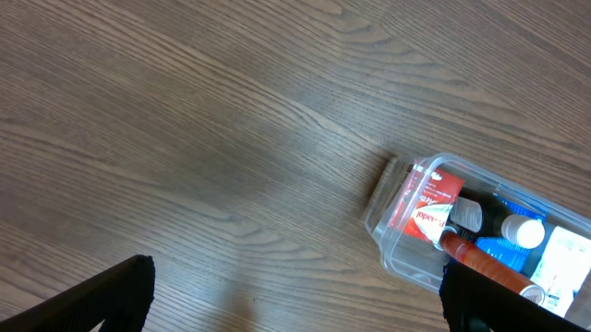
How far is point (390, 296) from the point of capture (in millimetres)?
415

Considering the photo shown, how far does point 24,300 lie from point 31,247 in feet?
0.23

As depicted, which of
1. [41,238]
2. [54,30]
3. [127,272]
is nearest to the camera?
[127,272]

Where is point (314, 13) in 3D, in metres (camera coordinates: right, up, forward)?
(0.020, 0.180, 0.349)

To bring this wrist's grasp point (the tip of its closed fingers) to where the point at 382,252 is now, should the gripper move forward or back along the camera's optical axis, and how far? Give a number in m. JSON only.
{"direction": "forward", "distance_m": 0.209}

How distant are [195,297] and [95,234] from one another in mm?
145

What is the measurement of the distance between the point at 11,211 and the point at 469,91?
577 mm

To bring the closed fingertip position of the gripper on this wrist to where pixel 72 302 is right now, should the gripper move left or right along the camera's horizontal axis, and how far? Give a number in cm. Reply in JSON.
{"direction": "left", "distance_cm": 4.7}

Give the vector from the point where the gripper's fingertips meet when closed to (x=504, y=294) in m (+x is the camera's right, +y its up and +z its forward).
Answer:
(0.050, 0.004, -0.025)

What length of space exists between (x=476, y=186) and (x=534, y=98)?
0.458ft

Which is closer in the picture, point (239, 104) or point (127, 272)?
point (127, 272)

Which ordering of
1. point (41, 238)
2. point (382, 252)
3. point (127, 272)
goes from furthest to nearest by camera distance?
point (41, 238)
point (382, 252)
point (127, 272)

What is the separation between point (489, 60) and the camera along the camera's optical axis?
37.9 centimetres

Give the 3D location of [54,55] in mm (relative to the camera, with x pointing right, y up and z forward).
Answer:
(-270, 124, 329)

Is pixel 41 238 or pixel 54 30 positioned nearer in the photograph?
pixel 54 30

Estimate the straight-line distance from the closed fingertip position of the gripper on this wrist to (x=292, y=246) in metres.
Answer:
0.30

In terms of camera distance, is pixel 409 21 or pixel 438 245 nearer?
pixel 409 21

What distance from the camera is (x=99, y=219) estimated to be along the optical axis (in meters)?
0.36

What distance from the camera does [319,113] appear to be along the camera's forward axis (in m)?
0.37

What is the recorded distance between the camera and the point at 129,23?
332 millimetres

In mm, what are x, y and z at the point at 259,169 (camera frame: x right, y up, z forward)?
(-46, -3, 370)

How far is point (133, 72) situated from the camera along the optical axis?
0.34 meters

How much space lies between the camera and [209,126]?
1.170 feet

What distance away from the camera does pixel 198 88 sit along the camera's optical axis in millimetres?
349

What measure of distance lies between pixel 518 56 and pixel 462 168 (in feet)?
0.64

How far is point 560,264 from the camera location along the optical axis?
1.237 ft

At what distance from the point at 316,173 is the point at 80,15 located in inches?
12.57
